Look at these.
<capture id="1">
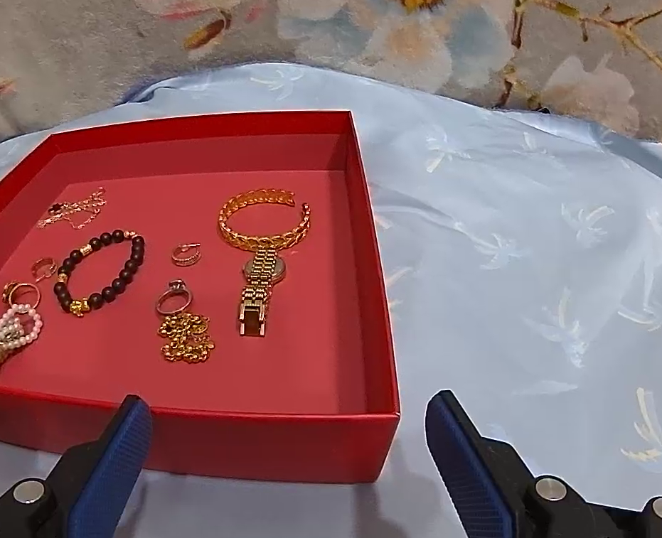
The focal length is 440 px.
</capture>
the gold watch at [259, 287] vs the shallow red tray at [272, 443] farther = The gold watch
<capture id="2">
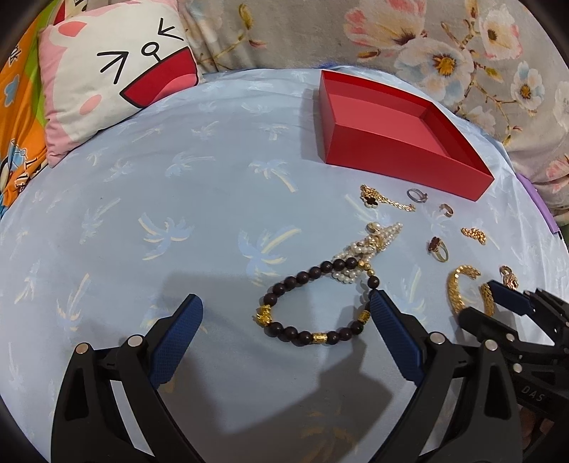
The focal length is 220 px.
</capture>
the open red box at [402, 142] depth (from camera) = 18 centimetres
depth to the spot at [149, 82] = 27 centimetres
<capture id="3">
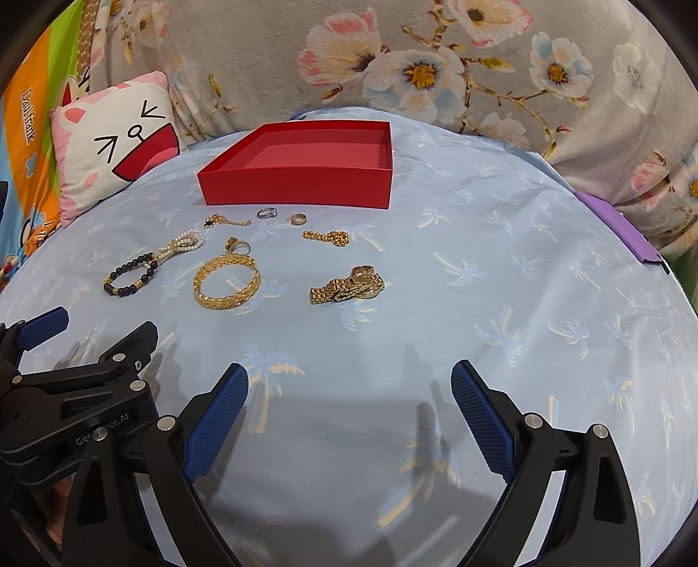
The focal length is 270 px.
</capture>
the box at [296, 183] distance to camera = 28 centimetres
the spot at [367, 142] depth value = 44 centimetres
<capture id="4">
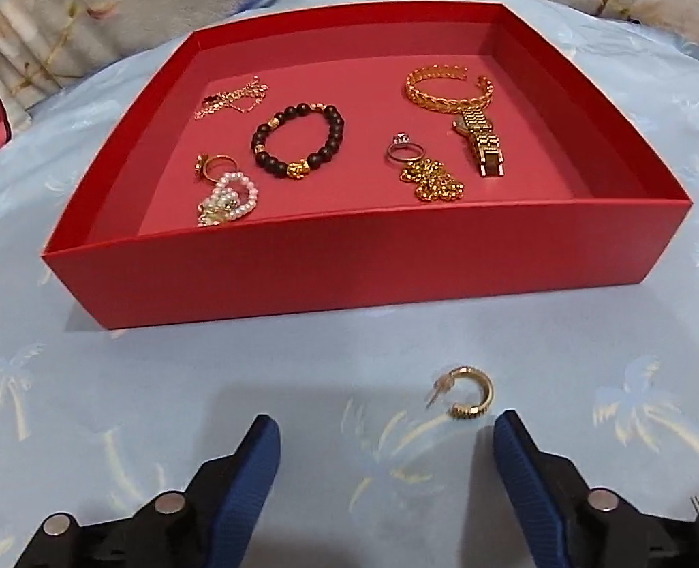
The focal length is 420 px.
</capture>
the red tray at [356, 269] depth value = 14 centimetres
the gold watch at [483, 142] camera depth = 20 centimetres
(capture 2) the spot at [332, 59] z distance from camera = 39 centimetres
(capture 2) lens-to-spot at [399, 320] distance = 8 centimetres
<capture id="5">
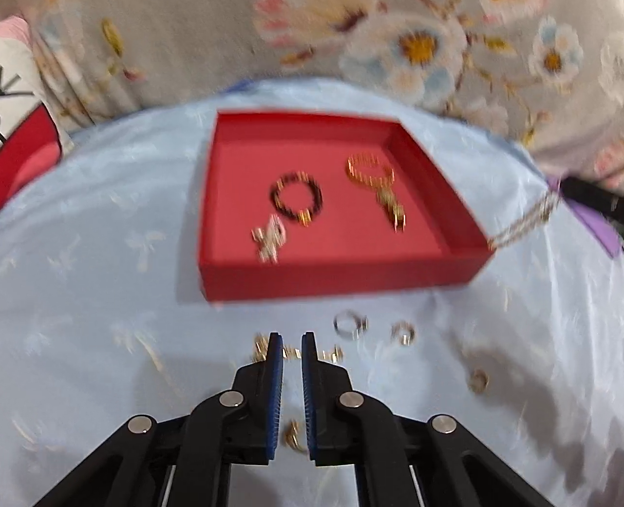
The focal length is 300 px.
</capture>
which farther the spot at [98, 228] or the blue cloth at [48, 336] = The spot at [98, 228]
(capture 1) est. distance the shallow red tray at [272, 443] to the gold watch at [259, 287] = 10 centimetres
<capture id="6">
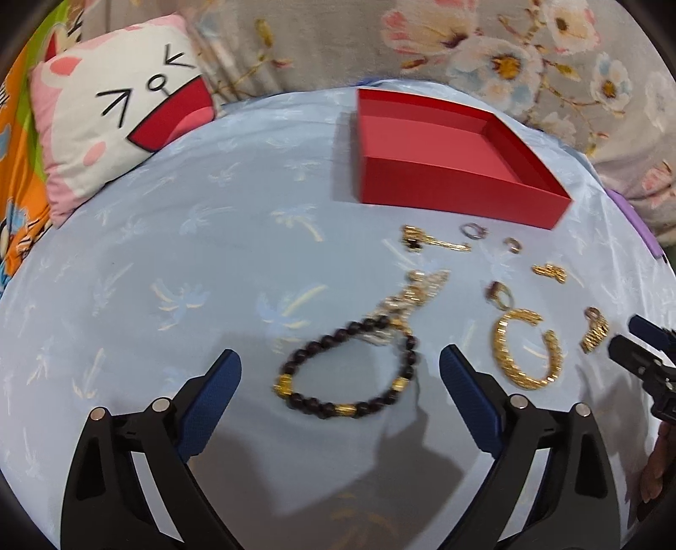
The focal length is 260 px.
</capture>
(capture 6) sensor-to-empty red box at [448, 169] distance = 19 centimetres
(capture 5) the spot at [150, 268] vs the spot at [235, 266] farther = The spot at [150, 268]
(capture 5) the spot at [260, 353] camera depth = 19 centimetres
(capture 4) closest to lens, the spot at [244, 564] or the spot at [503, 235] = The spot at [244, 564]
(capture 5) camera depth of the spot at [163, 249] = 24 centimetres
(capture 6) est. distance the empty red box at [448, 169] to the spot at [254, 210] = 17 centimetres
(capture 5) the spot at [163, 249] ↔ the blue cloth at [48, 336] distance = 13 centimetres
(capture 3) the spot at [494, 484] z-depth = 10 centimetres
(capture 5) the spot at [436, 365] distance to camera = 20 centimetres
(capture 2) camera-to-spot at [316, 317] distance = 12 centimetres
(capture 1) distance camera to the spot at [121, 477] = 8 centimetres
